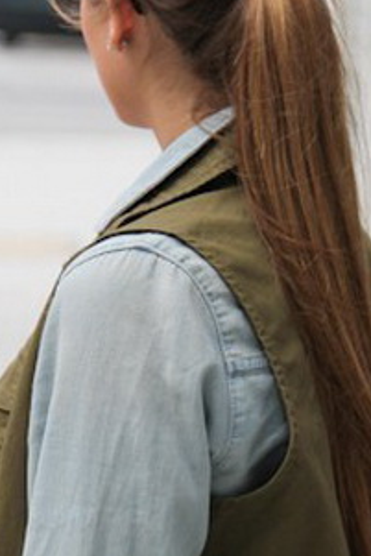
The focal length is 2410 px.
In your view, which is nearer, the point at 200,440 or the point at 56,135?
the point at 200,440

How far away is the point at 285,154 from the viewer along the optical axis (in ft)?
6.32

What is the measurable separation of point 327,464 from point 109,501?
0.18 m

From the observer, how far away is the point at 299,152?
6.33ft

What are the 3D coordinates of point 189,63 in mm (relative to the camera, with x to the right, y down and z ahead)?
(3, -176, 1982)

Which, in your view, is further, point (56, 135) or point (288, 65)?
point (56, 135)

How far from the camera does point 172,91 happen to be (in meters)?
1.99

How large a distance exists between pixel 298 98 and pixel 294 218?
0.10m

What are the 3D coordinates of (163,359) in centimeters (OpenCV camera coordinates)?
(-2, 6, 180)

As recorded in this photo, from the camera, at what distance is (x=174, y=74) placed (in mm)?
1989

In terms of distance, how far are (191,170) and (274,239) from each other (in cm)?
11

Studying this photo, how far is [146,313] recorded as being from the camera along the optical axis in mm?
1808

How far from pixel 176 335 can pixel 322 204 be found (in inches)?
7.6

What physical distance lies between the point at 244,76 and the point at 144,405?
30 cm

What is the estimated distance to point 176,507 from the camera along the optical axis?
5.89 feet

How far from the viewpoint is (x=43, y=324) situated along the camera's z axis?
1864mm

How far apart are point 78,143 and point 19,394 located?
17.1 metres

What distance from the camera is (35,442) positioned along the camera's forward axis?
1.86 metres

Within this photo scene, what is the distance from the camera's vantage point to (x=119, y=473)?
1.80 metres

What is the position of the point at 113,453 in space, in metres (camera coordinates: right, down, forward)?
(-0.05, 0.13, 1.80)
